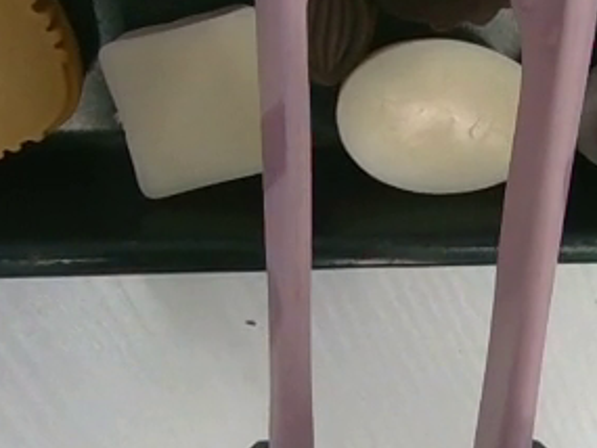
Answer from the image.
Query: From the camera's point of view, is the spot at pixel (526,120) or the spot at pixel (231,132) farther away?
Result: spot at pixel (231,132)
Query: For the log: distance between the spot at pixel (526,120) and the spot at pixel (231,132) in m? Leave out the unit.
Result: 0.060
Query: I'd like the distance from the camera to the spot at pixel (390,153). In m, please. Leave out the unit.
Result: 0.160
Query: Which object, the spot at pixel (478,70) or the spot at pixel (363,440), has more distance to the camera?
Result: spot at pixel (363,440)
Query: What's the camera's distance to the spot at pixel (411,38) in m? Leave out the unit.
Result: 0.160
